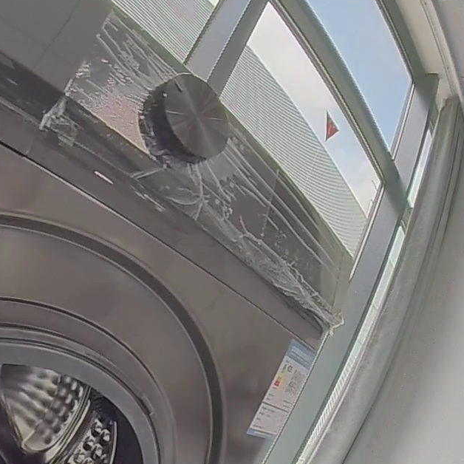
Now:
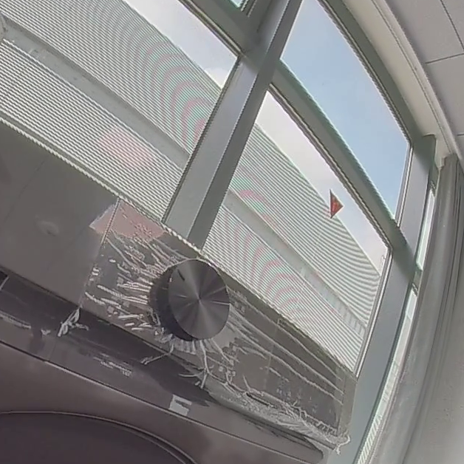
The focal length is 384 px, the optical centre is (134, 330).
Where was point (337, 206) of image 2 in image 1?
[332, 130]
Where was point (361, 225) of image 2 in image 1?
[355, 154]
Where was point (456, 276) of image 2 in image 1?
[446, 218]
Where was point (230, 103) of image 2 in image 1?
[228, 13]
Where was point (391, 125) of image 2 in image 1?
[394, 57]
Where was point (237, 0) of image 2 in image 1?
out of view
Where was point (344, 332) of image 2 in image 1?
hidden
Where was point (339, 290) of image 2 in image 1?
[328, 215]
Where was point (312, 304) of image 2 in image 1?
hidden
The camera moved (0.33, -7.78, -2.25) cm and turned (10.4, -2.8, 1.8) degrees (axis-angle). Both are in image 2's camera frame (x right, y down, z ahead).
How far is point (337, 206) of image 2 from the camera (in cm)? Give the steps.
Same point in image 1: (332, 130)
Lens distortion: too large to triangulate
Depth by eye ≈ 165.1 cm
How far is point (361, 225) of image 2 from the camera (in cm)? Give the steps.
Same point in image 1: (355, 154)
Lens distortion: too large to triangulate
Depth by eye ≈ 178.7 cm
